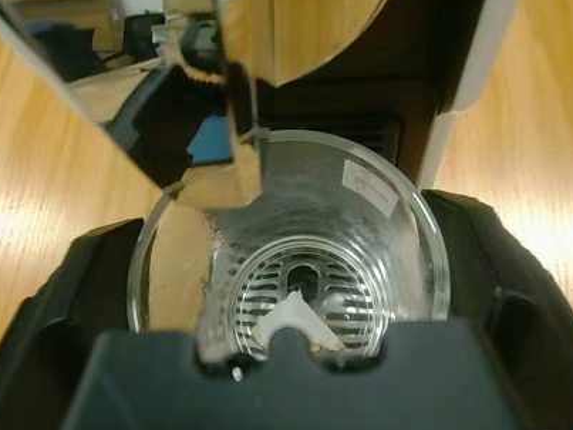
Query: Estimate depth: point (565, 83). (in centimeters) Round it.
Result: 23 centimeters
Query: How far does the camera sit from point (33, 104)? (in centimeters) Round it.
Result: 29 centimeters
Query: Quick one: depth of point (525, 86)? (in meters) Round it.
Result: 0.23 meters
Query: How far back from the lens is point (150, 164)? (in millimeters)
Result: 67 millimeters
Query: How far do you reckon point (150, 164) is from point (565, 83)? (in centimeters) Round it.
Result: 24 centimeters
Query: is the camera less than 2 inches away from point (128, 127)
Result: nope
